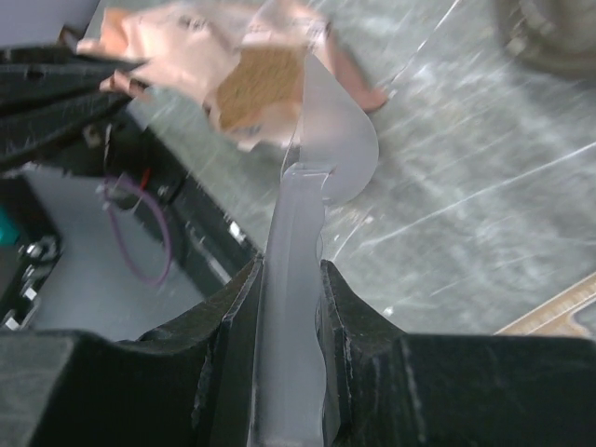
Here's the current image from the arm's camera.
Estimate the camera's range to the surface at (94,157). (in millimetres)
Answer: Around 468 mm
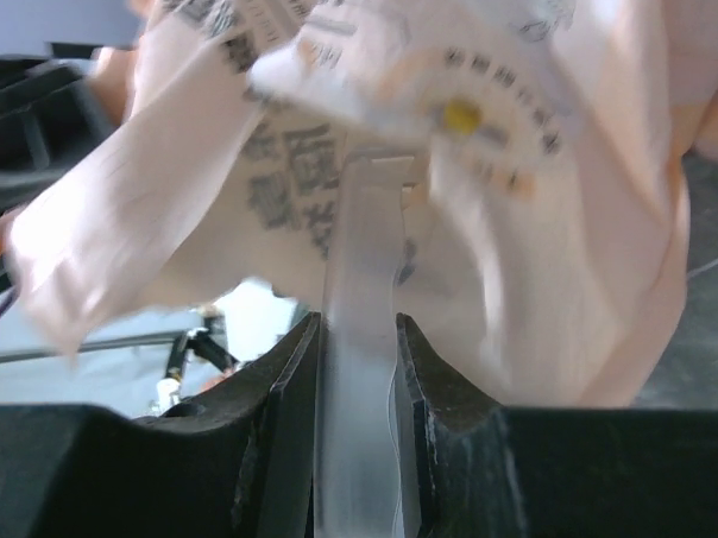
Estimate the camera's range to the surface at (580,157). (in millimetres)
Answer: Around 108 mm
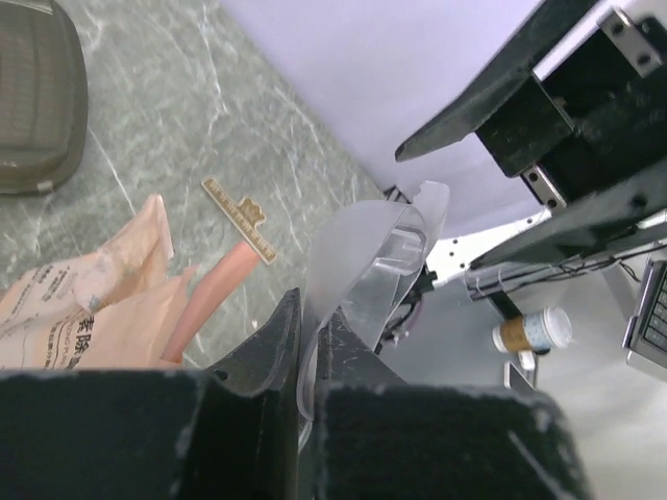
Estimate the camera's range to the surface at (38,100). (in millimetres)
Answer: Around 395 mm
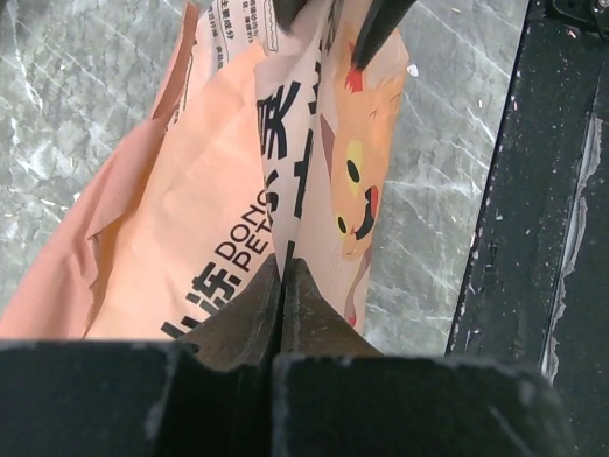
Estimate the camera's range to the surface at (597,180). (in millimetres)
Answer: Around 323 mm
